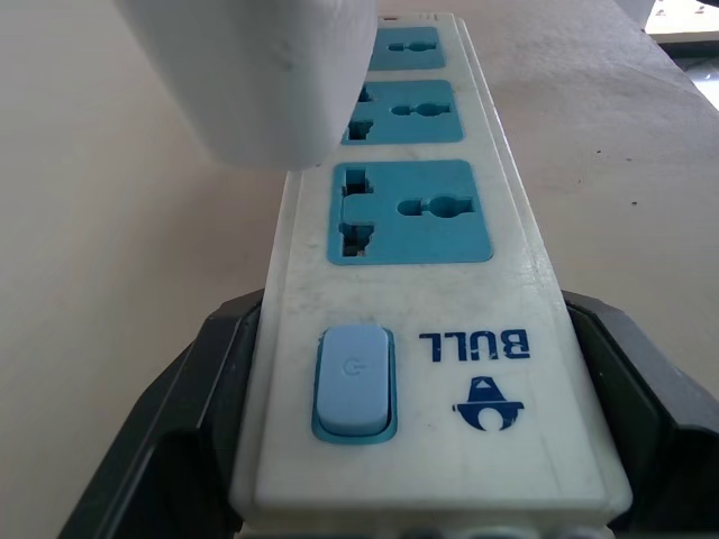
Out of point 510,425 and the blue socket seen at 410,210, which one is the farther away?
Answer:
blue socket seen at 410,210
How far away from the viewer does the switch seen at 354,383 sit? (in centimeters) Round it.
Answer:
7
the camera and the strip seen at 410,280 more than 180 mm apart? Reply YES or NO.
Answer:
NO.
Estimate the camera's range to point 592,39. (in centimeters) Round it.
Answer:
22
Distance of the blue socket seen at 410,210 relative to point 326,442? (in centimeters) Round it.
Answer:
5
